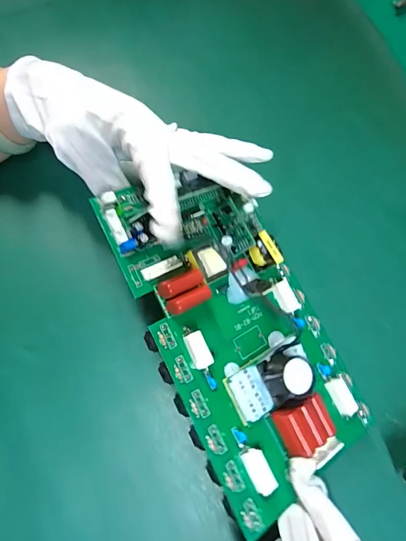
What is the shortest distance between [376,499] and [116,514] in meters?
0.20

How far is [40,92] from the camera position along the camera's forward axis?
236mm

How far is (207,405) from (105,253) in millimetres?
153

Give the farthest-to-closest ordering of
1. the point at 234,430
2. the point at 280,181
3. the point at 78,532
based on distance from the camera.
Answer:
the point at 280,181 > the point at 78,532 > the point at 234,430

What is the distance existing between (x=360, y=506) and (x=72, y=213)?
1.082 feet

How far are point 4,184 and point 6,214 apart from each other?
2.7cm

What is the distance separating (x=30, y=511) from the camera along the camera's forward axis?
0.28 m

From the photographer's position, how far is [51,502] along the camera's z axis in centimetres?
28.8

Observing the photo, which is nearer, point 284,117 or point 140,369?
point 140,369

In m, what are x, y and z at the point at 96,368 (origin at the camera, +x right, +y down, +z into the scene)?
(-0.092, 0.079, 0.322)

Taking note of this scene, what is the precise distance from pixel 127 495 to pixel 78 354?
0.11m

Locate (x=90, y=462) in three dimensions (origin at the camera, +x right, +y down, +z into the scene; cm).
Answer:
(-8.8, 14.3, 30.0)

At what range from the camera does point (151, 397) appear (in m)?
0.32

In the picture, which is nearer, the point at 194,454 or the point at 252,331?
the point at 252,331

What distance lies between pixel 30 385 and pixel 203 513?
6.50 inches

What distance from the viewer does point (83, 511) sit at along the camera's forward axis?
0.947 ft

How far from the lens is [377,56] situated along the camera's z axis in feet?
1.26

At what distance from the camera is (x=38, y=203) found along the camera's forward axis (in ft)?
1.06

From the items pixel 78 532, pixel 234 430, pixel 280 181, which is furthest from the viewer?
pixel 280 181

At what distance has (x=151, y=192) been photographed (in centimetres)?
22.0

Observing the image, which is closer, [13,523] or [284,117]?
[13,523]

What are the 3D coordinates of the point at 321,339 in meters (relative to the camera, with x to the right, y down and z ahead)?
(0.088, 0.049, 0.300)

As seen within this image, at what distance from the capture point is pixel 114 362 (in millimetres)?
325
